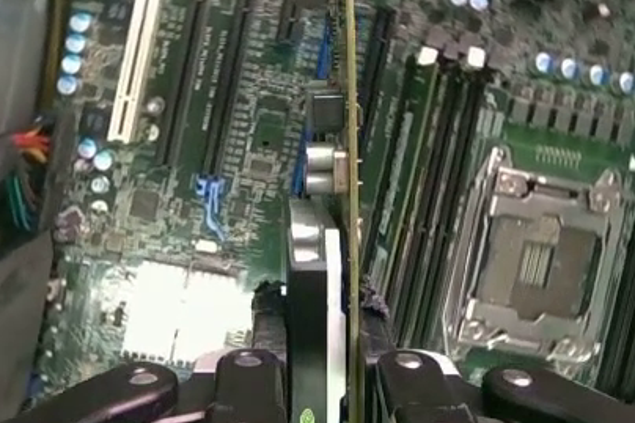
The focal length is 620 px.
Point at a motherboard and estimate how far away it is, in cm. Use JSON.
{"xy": [532, 36], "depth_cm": 28.6}
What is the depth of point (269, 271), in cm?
28.2
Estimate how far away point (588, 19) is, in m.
0.29
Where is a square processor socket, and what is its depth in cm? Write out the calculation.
Position in the image: (538, 246)
Endpoints: (520, 356), (550, 175)
Span in the image = sqrt((550 - 520)^2 + (356 - 175)^2) = 183 px
Actual span: about 8.6 cm
Depth = focal length * actual span / span in the image = 620 * 8.6 / 183 = 29.1 cm
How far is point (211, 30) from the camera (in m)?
0.28
